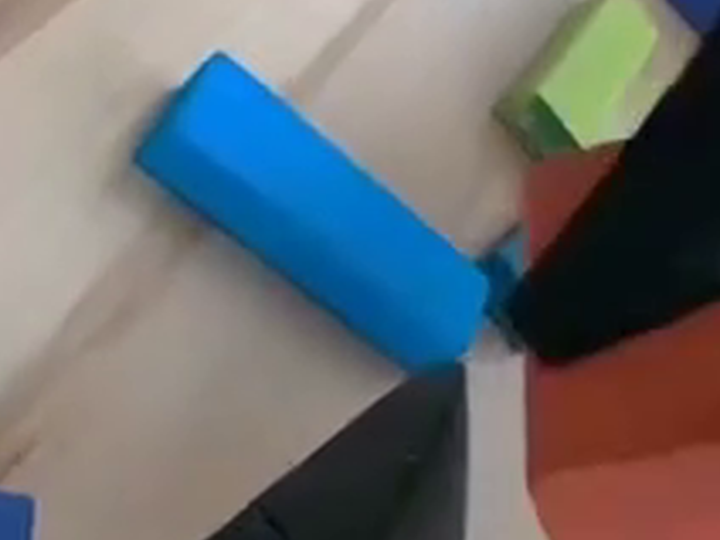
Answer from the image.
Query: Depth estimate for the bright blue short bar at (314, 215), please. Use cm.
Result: ~22cm.
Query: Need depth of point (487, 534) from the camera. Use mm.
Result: ~235mm.
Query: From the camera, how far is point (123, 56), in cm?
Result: ~22cm.
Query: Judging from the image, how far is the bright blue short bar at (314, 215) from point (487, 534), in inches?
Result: ~3in.
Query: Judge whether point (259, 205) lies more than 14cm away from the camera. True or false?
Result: True.
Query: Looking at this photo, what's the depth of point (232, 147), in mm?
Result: ~211mm.
